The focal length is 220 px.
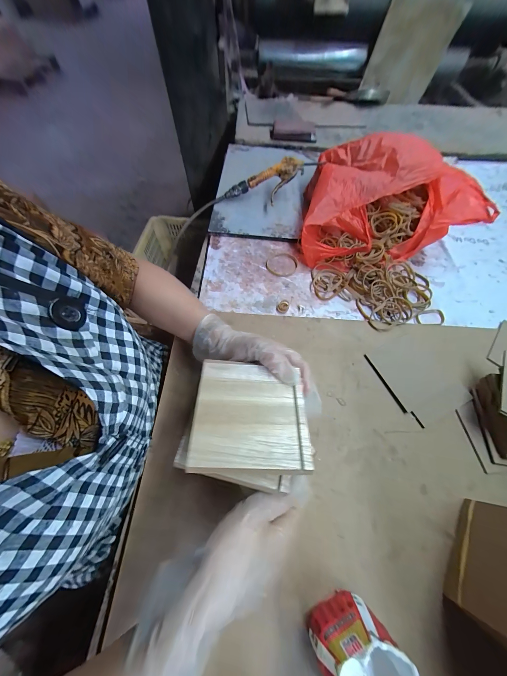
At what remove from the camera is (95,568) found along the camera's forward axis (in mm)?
295

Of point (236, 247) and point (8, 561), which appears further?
point (236, 247)

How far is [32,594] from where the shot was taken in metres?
0.142

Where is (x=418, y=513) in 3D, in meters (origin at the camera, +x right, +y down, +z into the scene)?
(0.211, 0.224, 0.281)

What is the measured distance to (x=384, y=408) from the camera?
34.2 centimetres

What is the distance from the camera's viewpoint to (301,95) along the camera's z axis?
37.36 inches

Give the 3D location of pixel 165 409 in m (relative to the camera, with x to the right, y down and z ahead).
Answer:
(-0.130, 0.106, 0.327)

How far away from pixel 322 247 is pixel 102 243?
0.377m

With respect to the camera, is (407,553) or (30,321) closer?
(30,321)

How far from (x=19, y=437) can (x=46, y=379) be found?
0.039 meters

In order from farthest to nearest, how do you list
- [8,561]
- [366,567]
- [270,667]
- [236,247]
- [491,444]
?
[236,247], [491,444], [366,567], [270,667], [8,561]

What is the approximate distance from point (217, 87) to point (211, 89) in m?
0.019

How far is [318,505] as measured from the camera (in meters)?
0.279

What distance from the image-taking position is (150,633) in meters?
0.148

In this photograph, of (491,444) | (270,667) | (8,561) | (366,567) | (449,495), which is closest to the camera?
(8,561)

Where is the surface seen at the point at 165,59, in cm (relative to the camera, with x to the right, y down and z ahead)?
(-27.5, -87.3, 69.0)

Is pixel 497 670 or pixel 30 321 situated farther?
pixel 497 670

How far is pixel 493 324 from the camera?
423mm

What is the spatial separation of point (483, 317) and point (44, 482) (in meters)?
0.658

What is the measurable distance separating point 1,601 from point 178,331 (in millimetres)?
261

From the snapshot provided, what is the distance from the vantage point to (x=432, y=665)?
0.728 feet

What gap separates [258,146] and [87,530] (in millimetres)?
896

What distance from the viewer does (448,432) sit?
32.9cm
